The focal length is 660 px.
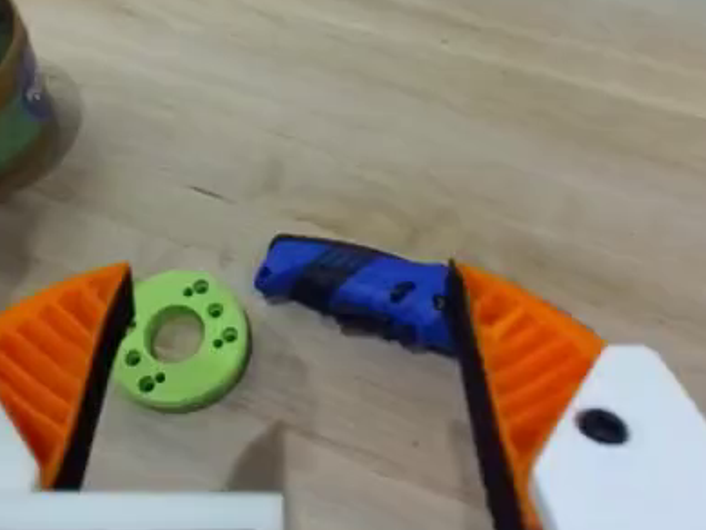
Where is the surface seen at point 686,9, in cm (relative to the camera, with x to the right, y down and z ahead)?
(24.4, -18.9, 51.3)

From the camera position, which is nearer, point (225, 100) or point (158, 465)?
point (158, 465)

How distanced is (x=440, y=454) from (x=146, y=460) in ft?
0.534

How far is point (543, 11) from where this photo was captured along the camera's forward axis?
506 mm

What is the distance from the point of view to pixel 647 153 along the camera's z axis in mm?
462

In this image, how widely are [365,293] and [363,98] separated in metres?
0.165

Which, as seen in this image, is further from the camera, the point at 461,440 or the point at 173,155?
the point at 173,155

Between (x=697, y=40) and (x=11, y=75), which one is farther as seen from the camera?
(x=697, y=40)

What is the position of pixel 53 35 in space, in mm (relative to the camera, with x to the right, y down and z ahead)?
(-227, -175, 476)

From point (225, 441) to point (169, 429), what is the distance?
33mm

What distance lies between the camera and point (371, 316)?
0.375m

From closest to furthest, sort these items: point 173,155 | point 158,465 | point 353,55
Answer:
1. point 158,465
2. point 173,155
3. point 353,55

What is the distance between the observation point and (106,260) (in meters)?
0.406

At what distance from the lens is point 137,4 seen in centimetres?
49.3

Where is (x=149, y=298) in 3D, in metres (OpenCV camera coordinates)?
(-0.120, 0.020, 0.384)

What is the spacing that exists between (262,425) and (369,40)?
287 millimetres

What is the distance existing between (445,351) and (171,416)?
0.530ft

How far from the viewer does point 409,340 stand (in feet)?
1.254

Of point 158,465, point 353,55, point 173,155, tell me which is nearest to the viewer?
point 158,465

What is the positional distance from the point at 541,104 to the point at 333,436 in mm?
268

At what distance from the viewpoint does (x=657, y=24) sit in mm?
506

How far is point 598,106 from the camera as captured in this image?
18.67 inches

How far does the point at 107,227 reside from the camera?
415 millimetres
